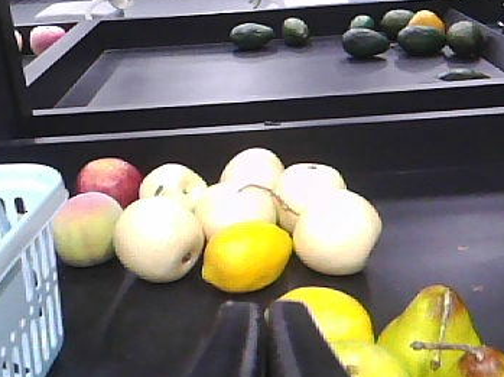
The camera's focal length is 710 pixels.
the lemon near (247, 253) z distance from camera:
65 centimeters
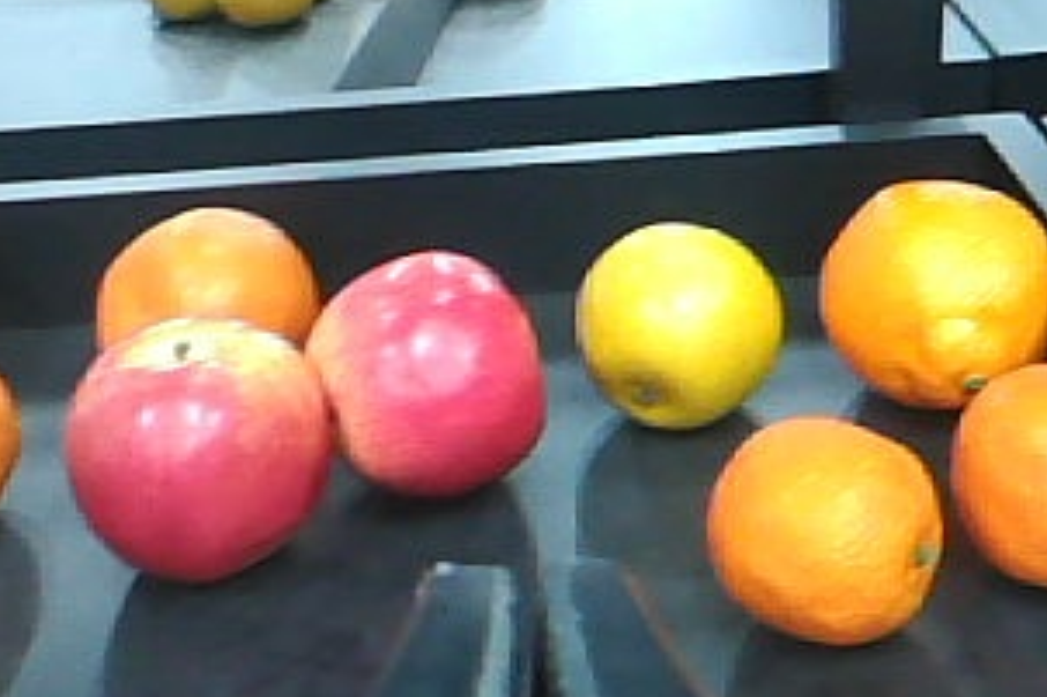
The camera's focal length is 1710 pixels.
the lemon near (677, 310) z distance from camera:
67 centimeters
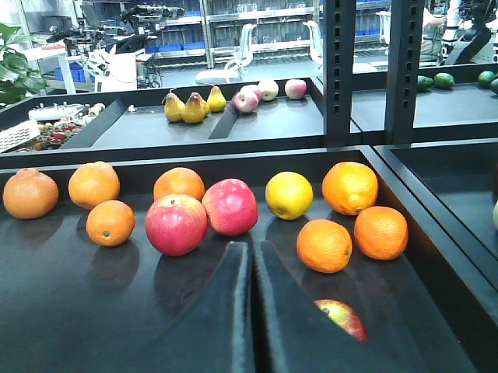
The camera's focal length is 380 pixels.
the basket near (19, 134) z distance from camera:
118 centimeters
